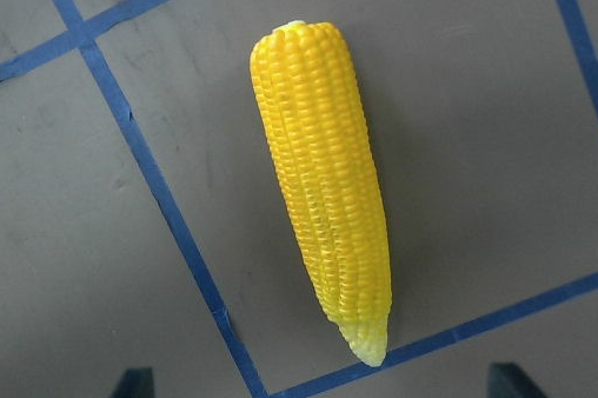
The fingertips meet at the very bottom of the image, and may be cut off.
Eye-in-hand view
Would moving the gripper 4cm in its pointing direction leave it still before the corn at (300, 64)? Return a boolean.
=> true
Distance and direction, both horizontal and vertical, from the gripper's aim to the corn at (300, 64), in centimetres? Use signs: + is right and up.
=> [+0.0, +10.2]
